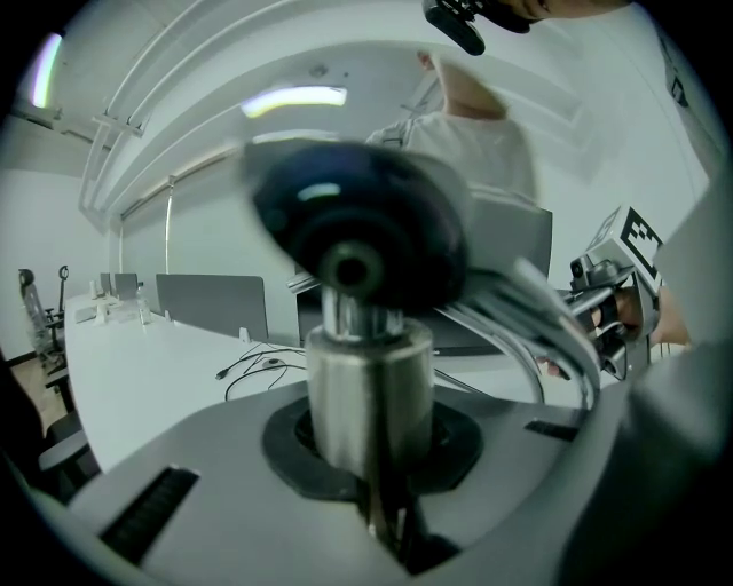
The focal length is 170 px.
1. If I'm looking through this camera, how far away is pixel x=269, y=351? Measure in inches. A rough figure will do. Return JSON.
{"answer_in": 20}
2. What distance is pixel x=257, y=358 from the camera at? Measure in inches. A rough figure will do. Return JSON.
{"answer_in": 19}
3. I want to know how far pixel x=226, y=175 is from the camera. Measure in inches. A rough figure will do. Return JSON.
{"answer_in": 30}
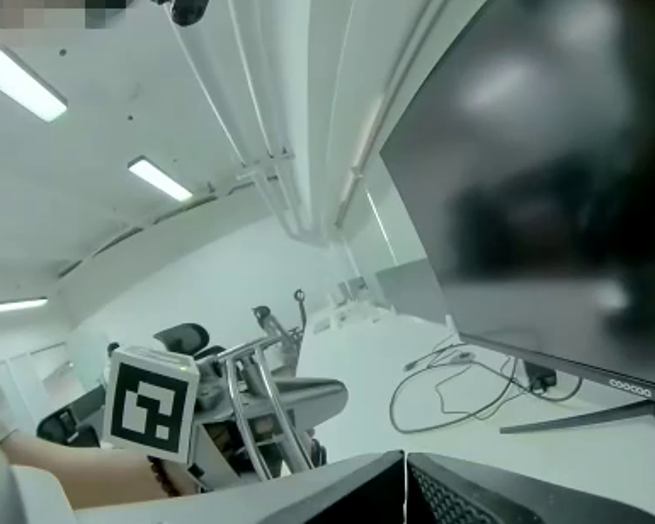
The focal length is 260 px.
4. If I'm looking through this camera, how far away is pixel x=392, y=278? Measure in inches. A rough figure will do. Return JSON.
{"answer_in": 45}
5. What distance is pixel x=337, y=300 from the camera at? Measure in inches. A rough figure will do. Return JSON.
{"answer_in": 129}
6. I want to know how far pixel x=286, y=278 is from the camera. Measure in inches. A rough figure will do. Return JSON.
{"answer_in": 164}
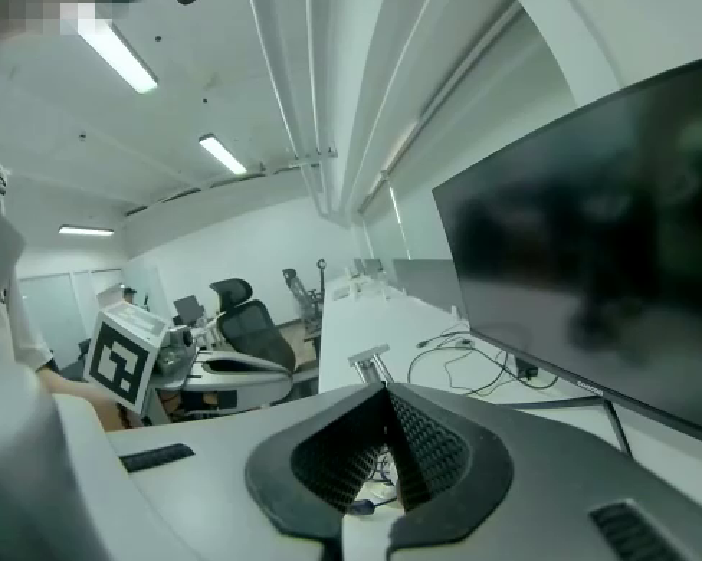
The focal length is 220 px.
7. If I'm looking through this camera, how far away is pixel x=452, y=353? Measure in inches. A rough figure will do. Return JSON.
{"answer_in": 23}
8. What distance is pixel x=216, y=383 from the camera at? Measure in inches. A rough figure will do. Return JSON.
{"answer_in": 7}
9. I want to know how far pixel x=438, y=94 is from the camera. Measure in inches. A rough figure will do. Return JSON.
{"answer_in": 31}
